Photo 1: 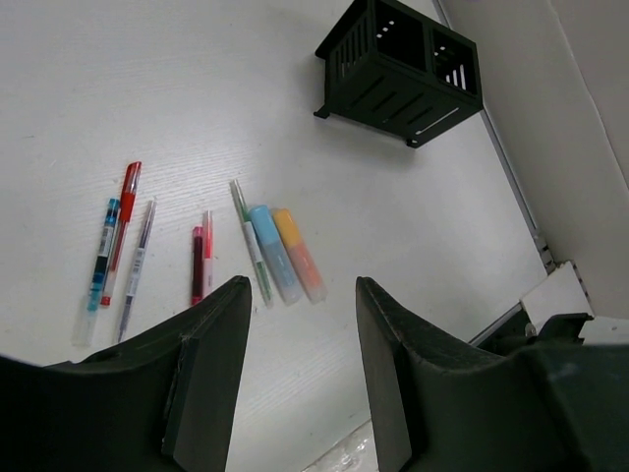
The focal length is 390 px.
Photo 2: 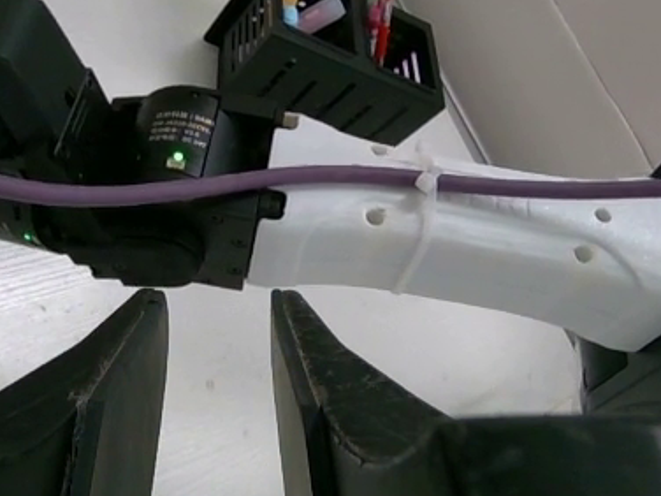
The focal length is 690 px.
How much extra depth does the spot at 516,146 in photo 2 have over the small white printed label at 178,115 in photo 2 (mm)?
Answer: 631 mm.
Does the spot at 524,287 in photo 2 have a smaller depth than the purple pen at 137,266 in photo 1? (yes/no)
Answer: Yes.
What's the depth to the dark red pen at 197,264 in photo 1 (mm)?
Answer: 406 mm.
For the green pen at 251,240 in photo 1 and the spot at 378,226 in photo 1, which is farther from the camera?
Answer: The spot at 378,226 in photo 1.
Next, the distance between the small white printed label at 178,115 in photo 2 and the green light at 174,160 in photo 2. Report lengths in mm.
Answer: 23 mm.
